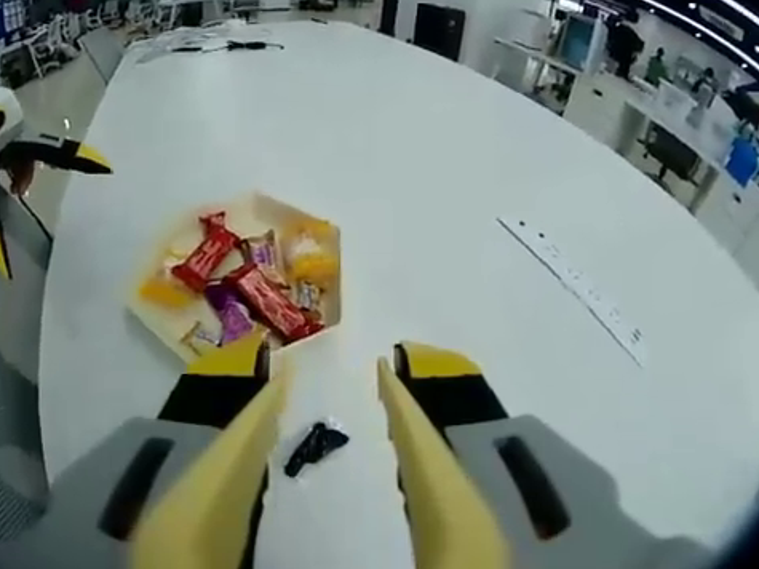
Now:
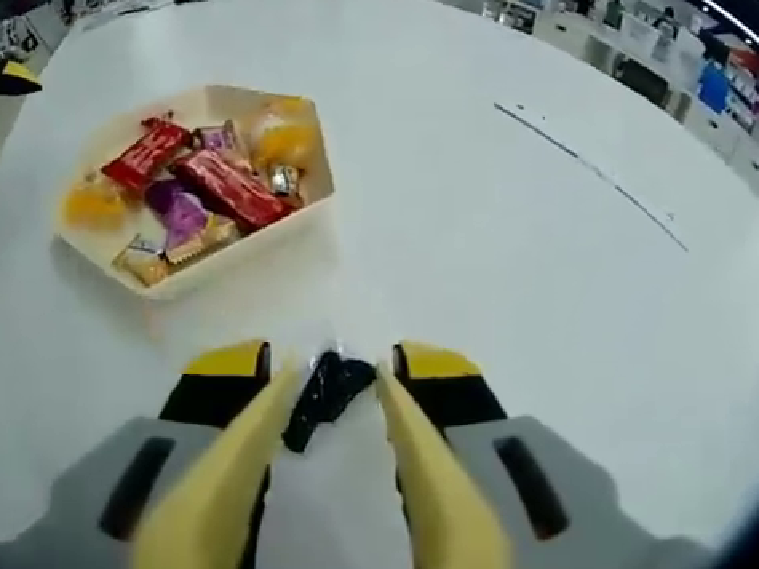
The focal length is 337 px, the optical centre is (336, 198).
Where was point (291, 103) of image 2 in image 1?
[321, 228]
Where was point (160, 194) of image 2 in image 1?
[217, 296]
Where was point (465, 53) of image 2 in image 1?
[489, 149]
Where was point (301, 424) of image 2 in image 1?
[296, 463]
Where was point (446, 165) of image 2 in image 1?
[438, 287]
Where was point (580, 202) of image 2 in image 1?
[546, 325]
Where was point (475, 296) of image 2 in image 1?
hidden
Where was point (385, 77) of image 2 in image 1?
[408, 183]
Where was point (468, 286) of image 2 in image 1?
hidden
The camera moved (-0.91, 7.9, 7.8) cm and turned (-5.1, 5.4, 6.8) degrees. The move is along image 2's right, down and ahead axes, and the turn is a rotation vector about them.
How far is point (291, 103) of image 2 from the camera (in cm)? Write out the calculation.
In image 1: (321, 228)
Lens distortion: small
Corrected for the turn = (321, 228) rotated by (5.1, -5.4, -6.8) degrees = (291, 202)
Shift in y = 202 - 103 = 99 px
Pixels from centre = 202 - 198 = 4 px
Depth = (focal length * move down - pixels from centre * move ahead) / shift = (337 * 7.9 - 4 * 7.8) / 99 = (2662.3 - 31.2) / 99 = 2631.1 / 99 = 26.6 cm
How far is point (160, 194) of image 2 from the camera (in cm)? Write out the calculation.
In image 1: (217, 296)
Lens distortion: too large to triangulate
Depth ~ 19.8 cm
